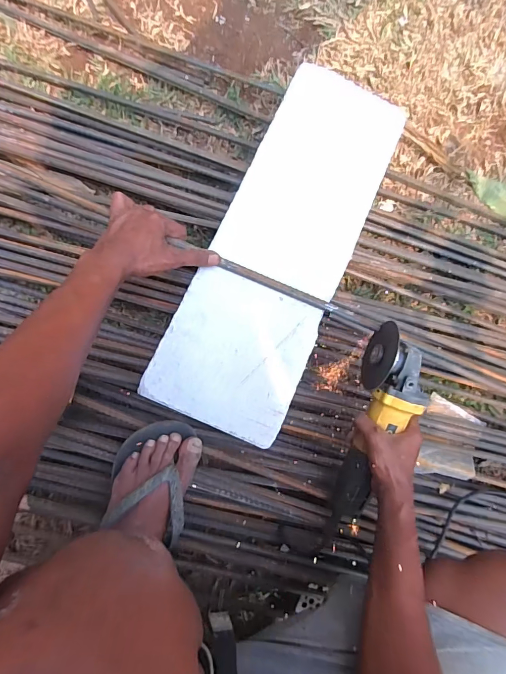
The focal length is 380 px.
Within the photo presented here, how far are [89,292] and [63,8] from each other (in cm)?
71.4

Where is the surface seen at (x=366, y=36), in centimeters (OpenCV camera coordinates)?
(24.5, -64.7, 82.6)

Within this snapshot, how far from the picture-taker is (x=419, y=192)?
0.819 meters

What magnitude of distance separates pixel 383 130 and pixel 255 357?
1.468 ft

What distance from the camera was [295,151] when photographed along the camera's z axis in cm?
62.2

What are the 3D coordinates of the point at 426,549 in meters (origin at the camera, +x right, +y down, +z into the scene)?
(0.300, 0.368, 0.665)

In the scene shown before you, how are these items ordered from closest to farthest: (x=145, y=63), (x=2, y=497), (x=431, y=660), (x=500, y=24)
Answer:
1. (x=2, y=497)
2. (x=431, y=660)
3. (x=145, y=63)
4. (x=500, y=24)

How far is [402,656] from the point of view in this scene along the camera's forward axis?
384 millimetres

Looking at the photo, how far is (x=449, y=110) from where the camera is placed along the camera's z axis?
83.2cm

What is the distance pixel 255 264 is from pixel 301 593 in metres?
0.584

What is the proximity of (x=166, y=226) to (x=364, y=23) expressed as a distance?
71.7 centimetres

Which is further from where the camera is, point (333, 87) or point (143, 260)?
point (333, 87)

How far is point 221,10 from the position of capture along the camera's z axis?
811 mm

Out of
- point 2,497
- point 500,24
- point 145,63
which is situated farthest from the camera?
point 500,24

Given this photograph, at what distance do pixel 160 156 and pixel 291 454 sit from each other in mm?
605

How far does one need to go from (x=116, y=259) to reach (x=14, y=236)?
0.964ft

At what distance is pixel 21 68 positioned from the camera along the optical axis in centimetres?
70.0

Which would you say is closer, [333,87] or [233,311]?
[233,311]

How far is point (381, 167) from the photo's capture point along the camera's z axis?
63.5cm

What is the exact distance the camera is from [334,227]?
0.611 metres

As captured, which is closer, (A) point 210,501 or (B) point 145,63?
(A) point 210,501

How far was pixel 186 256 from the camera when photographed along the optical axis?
51.0 centimetres

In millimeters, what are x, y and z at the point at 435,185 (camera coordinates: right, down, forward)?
(394, -327, 826)
